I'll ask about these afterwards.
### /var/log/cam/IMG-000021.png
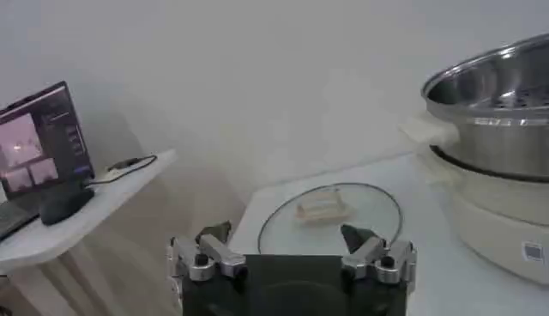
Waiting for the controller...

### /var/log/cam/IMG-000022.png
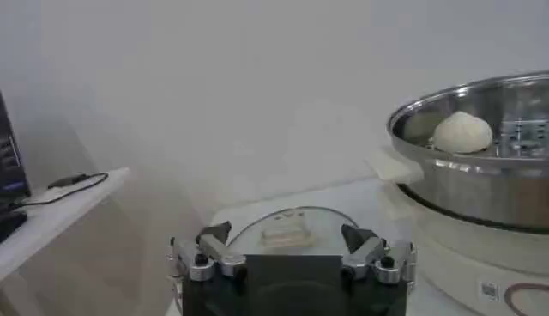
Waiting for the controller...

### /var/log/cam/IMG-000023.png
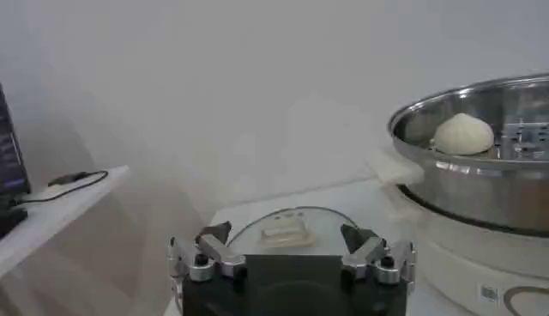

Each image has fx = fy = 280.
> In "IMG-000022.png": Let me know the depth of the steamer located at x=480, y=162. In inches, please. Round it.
10
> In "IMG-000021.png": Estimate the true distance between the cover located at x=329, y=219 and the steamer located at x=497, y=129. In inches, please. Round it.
14
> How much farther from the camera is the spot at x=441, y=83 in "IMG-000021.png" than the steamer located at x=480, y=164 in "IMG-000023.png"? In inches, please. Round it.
7
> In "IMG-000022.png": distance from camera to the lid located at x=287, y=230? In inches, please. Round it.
22
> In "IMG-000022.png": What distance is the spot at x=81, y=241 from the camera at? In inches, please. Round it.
37
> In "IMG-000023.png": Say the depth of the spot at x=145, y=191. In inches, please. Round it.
33
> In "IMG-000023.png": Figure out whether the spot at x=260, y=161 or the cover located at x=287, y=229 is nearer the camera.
cover located at x=287, y=229
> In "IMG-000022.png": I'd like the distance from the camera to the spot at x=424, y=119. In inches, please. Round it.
18
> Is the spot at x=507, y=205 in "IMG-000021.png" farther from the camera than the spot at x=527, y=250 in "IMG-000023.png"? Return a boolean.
True
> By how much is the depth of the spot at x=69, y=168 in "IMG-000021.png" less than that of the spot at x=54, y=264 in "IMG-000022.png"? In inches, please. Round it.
9
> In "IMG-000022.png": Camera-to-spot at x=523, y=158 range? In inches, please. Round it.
9
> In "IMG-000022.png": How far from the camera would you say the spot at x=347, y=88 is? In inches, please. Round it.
25
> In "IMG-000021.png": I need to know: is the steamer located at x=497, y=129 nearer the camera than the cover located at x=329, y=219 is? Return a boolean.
True
